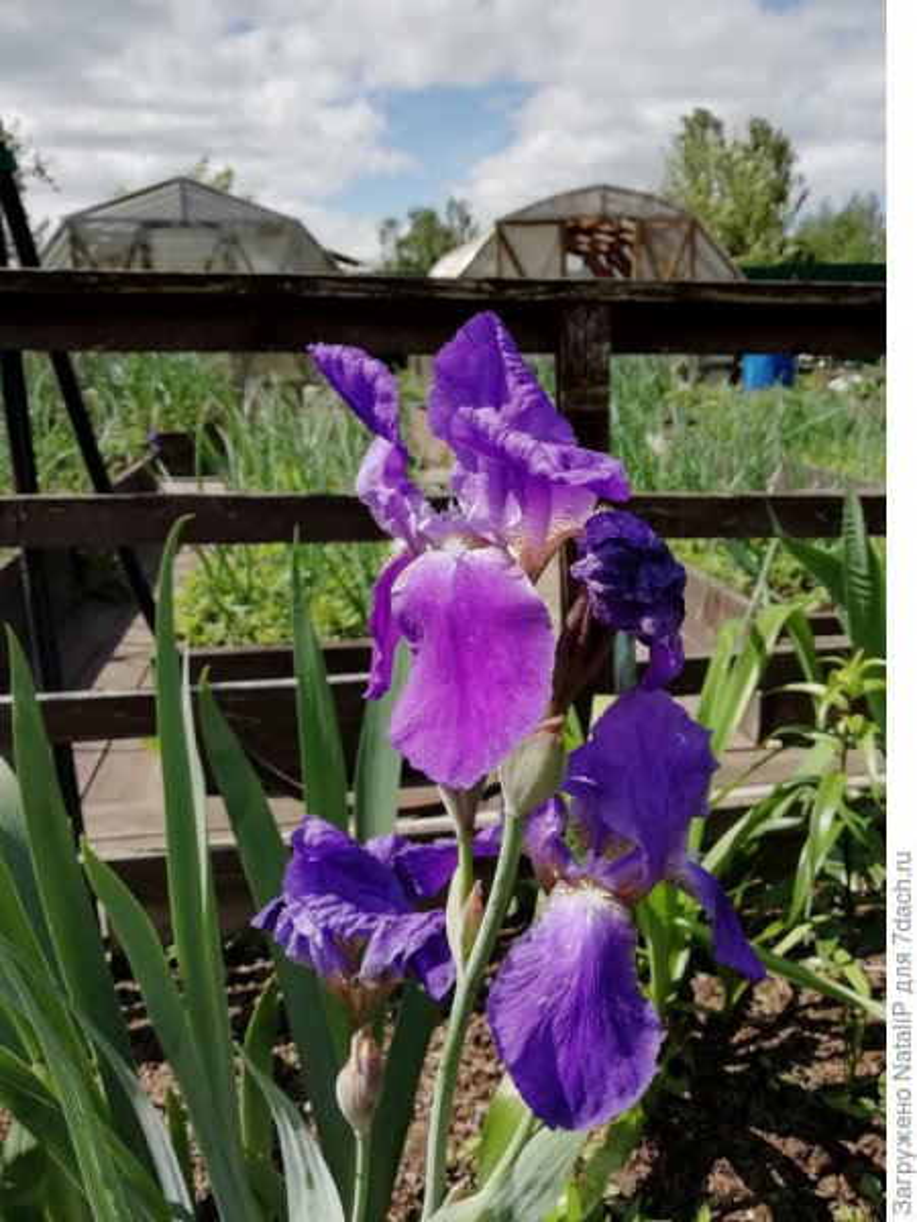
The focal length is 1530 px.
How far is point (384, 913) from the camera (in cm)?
85.6
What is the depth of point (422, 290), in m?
1.36
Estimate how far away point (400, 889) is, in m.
0.87
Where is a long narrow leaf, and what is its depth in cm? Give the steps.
Position in the image: (192, 868)
Opposite edges: (174, 526), (235, 1155)
Apparent size = sqrt((235 - 174)^2 + (1155 - 526)^2) = 632 px
Actual size: about 40.0 cm
Distance = focal length * actual size / apparent size = 1530 * 40.0 / 632 = 96.8 cm
